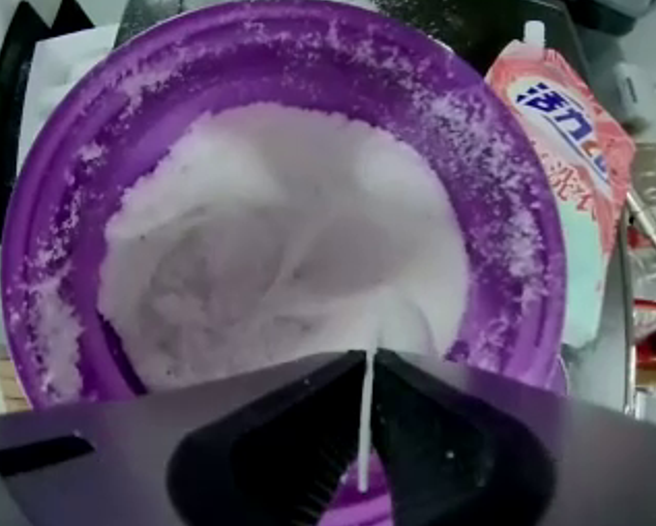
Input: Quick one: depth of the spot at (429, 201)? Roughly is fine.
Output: 127 mm.
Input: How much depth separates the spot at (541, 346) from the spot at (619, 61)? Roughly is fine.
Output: 571 mm.
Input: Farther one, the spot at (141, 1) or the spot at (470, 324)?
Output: The spot at (141, 1).
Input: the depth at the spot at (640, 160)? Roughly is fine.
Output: 451 mm.
